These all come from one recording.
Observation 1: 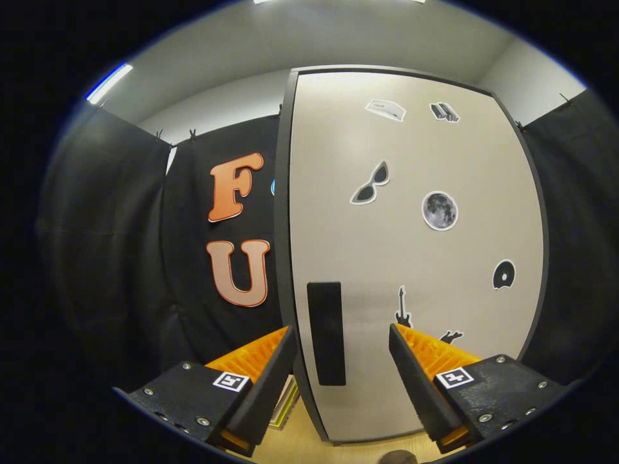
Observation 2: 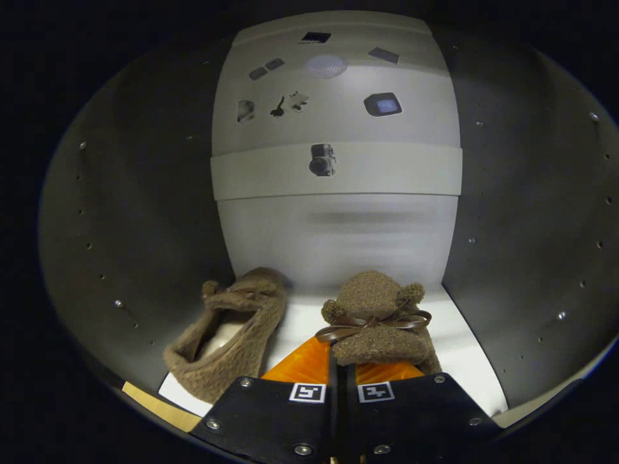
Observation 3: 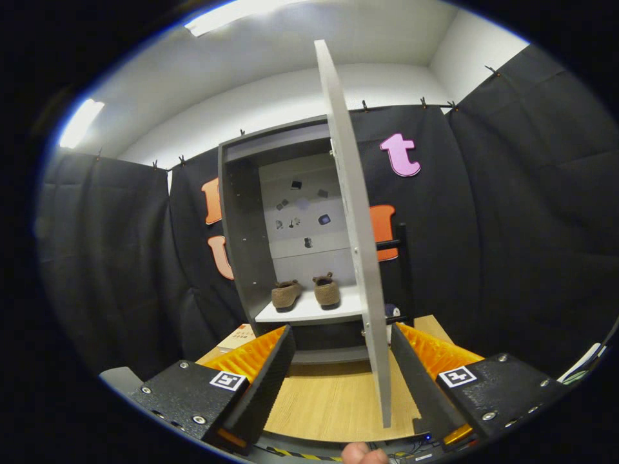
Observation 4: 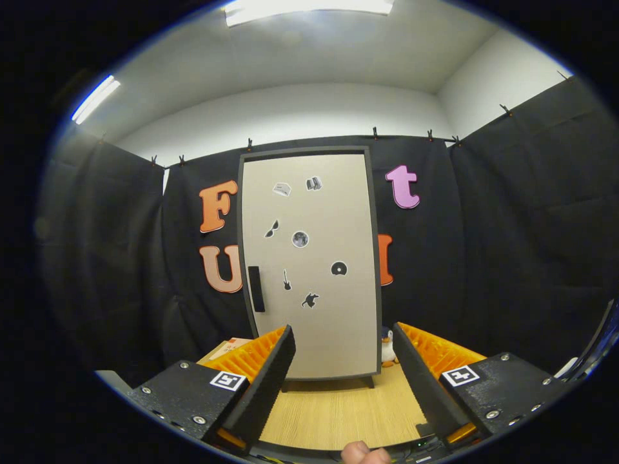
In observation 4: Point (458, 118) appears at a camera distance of 108.5 cm.
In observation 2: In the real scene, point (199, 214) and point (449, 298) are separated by 36.2 cm, point to point.
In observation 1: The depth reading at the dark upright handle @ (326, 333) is 18.8 cm.
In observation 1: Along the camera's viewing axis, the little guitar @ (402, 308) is 17.8 cm out.
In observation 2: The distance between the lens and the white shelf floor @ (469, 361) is 12.4 cm.
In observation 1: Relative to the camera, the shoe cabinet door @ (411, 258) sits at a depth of 18.1 cm.
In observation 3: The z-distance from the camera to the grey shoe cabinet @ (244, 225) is 65.8 cm.
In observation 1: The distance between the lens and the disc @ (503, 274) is 15.9 cm.
